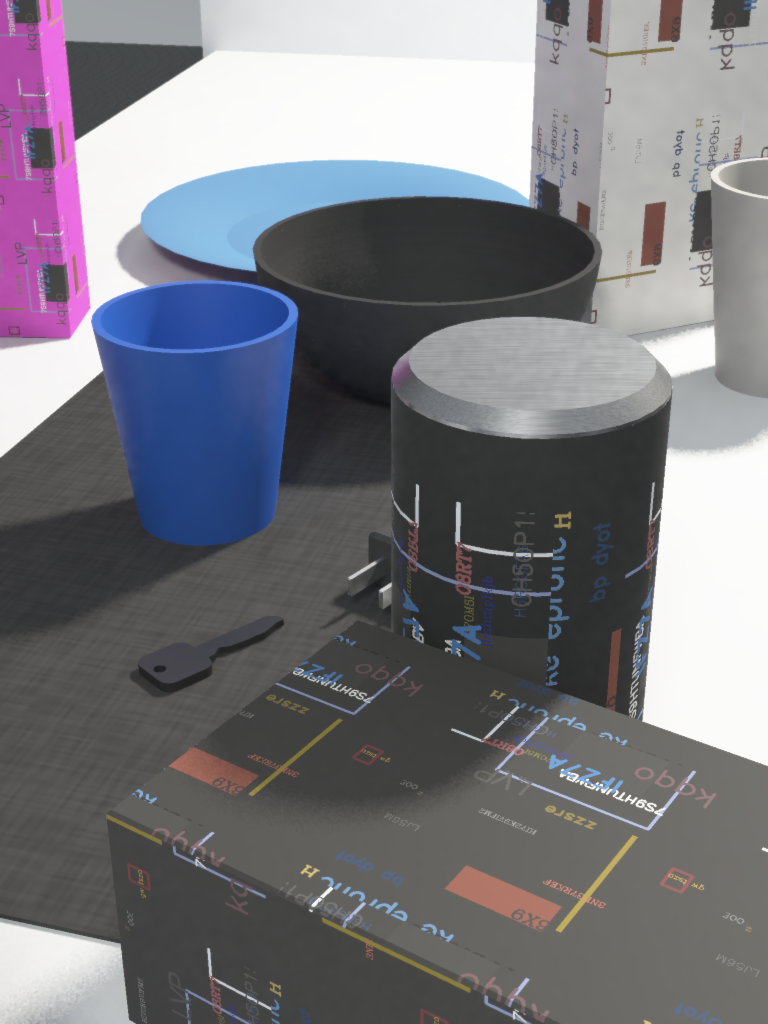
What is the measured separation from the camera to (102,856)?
0.39 metres

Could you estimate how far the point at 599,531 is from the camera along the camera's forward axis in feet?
1.15

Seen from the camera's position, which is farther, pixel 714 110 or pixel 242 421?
pixel 714 110

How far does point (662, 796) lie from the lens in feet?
1.04

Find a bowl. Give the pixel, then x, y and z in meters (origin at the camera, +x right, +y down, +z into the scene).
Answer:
(418, 270), at (0.016, -0.111, 0.706)

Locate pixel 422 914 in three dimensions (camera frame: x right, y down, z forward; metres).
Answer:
(0.007, 0.075, 0.287)

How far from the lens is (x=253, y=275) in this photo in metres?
0.79

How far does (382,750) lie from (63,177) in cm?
43.8

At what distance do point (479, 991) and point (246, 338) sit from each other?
32.5 cm

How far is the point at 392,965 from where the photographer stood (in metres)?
0.28

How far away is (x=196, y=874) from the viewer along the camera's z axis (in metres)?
0.30

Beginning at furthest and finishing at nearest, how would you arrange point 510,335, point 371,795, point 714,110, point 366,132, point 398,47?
point 398,47 > point 366,132 > point 714,110 > point 510,335 > point 371,795

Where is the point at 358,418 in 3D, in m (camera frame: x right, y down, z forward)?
(-0.010, -0.038, 0.630)

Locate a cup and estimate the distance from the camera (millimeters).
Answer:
[200,403], 502 millimeters

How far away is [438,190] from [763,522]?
0.40 m

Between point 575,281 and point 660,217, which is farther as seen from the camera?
point 660,217

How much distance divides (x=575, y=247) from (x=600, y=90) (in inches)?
2.63

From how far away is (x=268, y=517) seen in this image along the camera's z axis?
54.7 centimetres

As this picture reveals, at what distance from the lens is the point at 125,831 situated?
0.31 meters
